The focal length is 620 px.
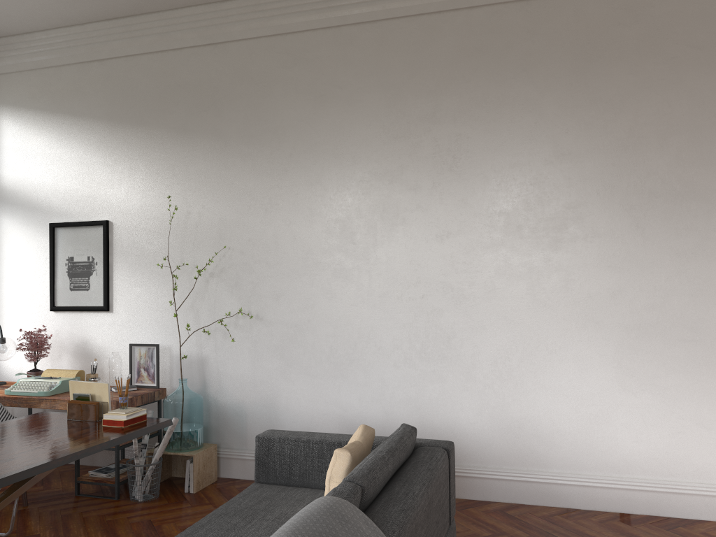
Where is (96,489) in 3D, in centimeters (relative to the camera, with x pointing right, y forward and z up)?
(-206, 489, -164)

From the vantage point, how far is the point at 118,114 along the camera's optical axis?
554 centimetres

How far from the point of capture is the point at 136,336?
5.47 metres

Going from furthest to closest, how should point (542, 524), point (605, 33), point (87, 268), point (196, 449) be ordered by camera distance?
point (87, 268), point (196, 449), point (605, 33), point (542, 524)

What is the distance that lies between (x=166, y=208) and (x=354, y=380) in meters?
2.22

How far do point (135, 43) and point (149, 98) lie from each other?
50 cm

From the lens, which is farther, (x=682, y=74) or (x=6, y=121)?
(x=6, y=121)

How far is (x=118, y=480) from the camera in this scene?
4655 mm

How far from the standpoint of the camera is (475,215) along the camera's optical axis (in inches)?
181

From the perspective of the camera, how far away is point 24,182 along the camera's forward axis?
230 inches

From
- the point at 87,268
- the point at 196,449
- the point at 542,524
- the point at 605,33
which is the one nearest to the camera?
the point at 542,524

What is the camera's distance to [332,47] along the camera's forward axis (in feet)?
16.2

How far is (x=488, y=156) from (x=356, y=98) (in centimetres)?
114

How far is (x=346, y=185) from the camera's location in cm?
491

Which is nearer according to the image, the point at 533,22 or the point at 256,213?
the point at 533,22

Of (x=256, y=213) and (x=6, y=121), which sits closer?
(x=256, y=213)

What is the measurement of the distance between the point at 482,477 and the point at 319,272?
198 cm

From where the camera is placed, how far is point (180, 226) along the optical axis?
535 centimetres

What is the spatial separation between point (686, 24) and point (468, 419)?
3.13 m

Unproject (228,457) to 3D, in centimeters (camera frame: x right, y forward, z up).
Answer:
(-108, 517, -147)

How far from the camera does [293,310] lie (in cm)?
503

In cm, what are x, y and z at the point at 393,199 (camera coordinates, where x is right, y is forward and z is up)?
(27, 479, 64)

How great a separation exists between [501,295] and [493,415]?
89 cm
